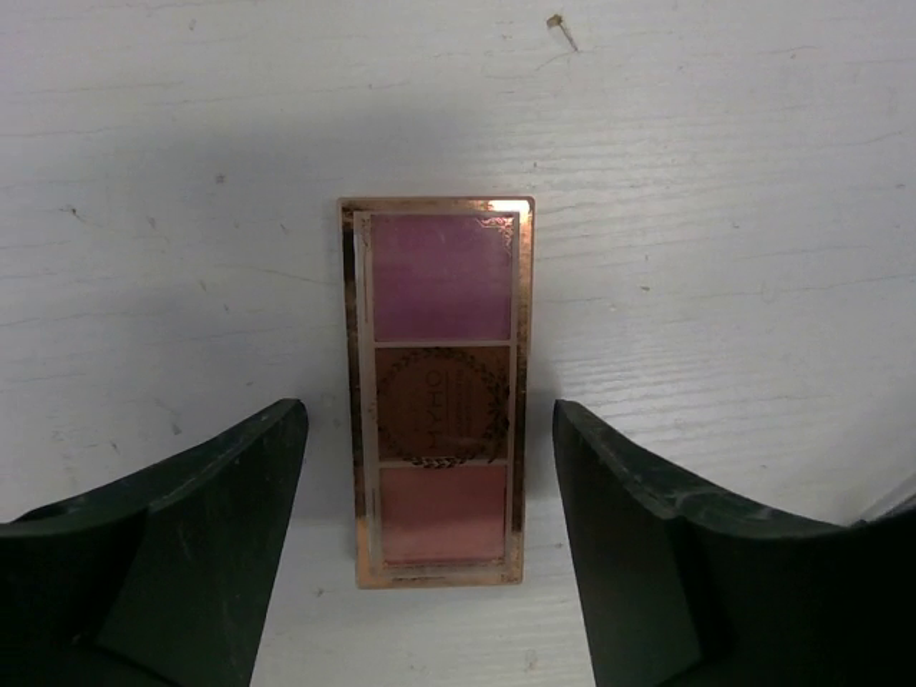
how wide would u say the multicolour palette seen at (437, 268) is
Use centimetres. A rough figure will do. The multicolour palette seen at (437, 268): about 5 centimetres.
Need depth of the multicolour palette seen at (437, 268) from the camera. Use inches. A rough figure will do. 5 inches, roughly.
